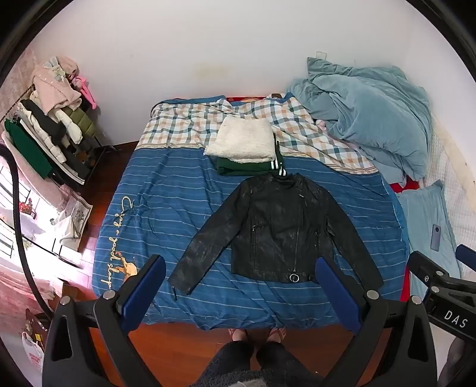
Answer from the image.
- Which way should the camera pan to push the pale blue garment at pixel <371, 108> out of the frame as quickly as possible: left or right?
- Left
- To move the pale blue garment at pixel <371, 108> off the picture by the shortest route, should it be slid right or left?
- Right
